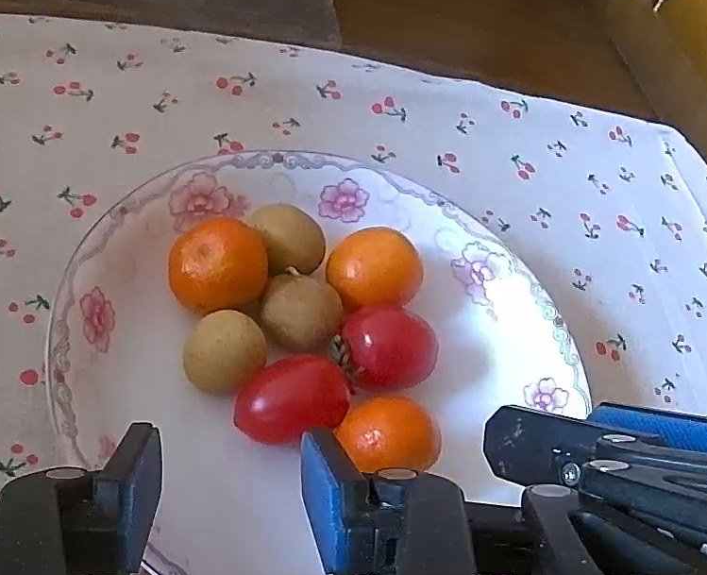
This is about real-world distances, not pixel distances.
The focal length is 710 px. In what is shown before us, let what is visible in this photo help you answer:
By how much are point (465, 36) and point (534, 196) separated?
2.201 ft

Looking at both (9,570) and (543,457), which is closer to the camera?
(9,570)

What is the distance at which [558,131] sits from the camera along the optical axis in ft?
1.312

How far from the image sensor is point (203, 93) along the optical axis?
329 mm

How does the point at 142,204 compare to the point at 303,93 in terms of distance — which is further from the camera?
the point at 303,93

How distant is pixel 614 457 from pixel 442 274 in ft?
0.502

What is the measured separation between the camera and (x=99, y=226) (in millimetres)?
220

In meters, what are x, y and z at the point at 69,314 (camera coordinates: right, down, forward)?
(-0.085, 0.008, 0.200)

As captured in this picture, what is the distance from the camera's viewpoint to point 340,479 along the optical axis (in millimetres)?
115

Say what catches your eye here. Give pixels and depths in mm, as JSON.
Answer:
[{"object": "fruits", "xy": [294, 322], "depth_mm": 234}]

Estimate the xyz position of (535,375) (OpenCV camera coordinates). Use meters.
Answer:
(0.069, 0.033, 0.259)

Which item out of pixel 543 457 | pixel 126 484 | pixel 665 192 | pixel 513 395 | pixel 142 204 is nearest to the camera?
pixel 126 484

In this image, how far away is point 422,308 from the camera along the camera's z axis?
278mm

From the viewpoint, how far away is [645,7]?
1017 mm

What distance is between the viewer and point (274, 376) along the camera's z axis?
0.214 meters

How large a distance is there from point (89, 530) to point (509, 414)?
113 millimetres

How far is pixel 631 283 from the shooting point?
344 mm

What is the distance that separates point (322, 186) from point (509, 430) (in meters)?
0.139
